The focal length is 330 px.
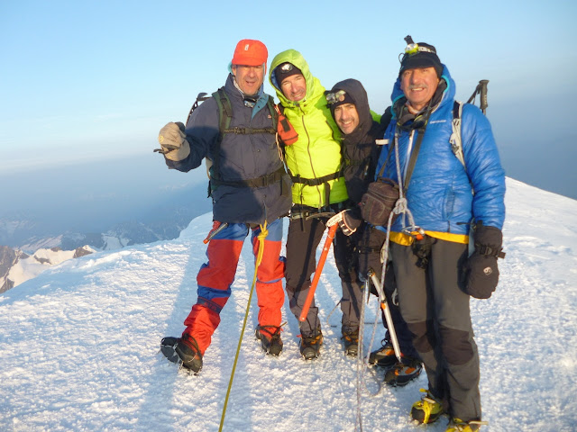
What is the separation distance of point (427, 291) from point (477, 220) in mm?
771

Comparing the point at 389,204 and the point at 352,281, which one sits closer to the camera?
the point at 389,204

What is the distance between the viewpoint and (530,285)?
5.00m

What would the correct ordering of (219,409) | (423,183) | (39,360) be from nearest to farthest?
(423,183), (219,409), (39,360)

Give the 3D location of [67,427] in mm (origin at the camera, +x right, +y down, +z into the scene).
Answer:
(-2001, 1911, 2977)

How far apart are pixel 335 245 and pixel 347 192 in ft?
2.44

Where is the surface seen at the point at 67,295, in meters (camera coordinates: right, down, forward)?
(-3.68, 1.33, 5.47)

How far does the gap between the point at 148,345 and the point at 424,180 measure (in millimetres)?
3785

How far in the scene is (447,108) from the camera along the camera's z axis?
2605 mm

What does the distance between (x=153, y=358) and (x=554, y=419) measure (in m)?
4.03

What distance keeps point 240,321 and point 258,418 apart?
1.79 meters

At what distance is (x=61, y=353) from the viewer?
4.02 m

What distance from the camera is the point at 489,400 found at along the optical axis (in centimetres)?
310

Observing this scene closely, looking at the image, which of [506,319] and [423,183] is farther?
[506,319]

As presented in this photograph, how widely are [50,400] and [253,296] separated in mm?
2915

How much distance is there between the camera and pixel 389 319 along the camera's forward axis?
3.33 m

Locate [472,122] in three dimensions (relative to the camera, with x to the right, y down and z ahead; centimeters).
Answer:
(139, -70, 248)

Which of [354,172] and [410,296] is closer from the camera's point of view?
[410,296]

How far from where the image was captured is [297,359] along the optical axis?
12.9 feet

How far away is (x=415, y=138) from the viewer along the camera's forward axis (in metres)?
2.72

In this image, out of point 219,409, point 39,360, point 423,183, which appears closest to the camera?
point 423,183

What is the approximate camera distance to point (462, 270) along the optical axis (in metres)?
2.58

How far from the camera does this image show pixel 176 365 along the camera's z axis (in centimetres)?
377
